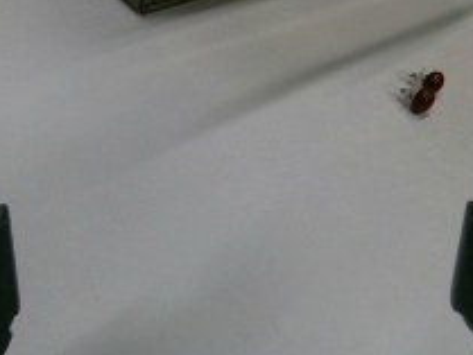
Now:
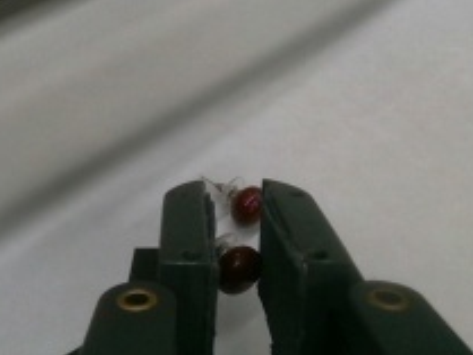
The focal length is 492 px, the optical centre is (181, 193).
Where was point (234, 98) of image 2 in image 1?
[401, 43]
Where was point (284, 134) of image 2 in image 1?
[434, 61]
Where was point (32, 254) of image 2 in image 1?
[321, 93]
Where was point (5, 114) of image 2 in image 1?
[279, 35]
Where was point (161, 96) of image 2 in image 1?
[361, 37]
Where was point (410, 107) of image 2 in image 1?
out of view
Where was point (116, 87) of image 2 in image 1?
[335, 30]
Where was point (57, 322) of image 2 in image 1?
[346, 121]
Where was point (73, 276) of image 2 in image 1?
[346, 105]
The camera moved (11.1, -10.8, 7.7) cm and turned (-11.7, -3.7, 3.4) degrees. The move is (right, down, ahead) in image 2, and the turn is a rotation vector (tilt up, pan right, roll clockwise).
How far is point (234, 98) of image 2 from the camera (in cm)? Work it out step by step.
In image 1: (401, 43)
Lens distortion: small
With the camera's turn undone = (401, 43) rotated by (11.7, 3.7, -3.4) degrees = (450, -99)
Disparity in x = 450 - 234 = 216 px
Pixels from centre = 450 - 181 = 269 px
Depth = (focal length · move right - pixels from centre · move ahead) / disparity = (492 · 11.1 - 269 · 7.7) / 216 = (5461.2 - 2071.3) / 216 = 3389.9 / 216 = 15.7 cm
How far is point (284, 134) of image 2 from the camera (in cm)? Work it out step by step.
In image 1: (434, 61)
Lens distortion: small
With the camera's turn undone = (434, 61) rotated by (11.7, 3.7, -3.4) degrees = (487, -81)
Disparity in y = -81 - 134 = -215 px
Pixels from centre = -81 - 193 = -274 px
Depth = (focal length · move down - pixels from centre · move ahead) / disparity = (492 · (-10.8) - (-274) · 7.7) / (-215) = (-5313.6 - (-2109.8)) / (-215) = -3203.8 / (-215) = 14.9 cm
